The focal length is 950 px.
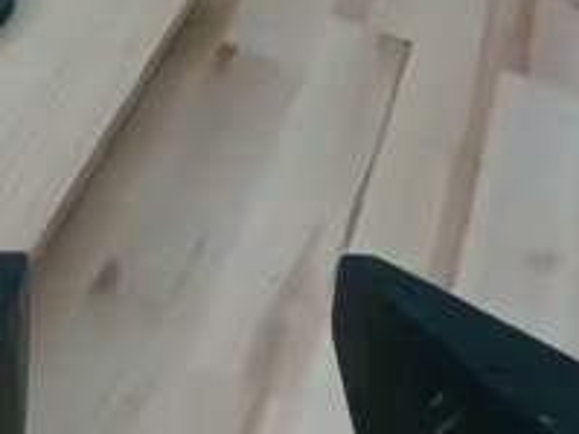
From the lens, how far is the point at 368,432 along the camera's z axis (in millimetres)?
103

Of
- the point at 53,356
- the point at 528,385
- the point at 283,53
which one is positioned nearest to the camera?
the point at 528,385

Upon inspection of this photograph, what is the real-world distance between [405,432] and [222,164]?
1.170 ft

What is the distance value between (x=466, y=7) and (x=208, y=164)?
0.213m

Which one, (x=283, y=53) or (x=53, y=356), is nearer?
(x=53, y=356)

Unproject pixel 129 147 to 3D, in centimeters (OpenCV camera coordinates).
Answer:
(-7.5, -3.3, 43.7)

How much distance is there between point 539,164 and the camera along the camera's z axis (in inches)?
19.51

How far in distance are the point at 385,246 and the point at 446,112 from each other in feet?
0.336

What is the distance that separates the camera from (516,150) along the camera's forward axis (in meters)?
0.498

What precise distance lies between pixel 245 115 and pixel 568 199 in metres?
0.158

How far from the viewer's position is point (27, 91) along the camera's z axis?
37.4cm

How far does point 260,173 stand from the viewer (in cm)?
44.6

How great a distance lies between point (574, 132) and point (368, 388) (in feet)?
1.447

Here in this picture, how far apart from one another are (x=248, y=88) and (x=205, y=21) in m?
0.055

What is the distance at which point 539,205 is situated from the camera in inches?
18.77

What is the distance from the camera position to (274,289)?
40.6cm

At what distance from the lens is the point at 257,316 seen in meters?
0.394

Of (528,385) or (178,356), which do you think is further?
(178,356)

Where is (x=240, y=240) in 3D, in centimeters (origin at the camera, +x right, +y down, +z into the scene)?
(-2.3, 1.0, 41.7)

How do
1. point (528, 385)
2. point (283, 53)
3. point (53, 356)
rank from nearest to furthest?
point (528, 385) < point (53, 356) < point (283, 53)

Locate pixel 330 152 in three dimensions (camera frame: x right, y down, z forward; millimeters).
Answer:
(18, -31, 466)

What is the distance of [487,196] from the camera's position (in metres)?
0.471
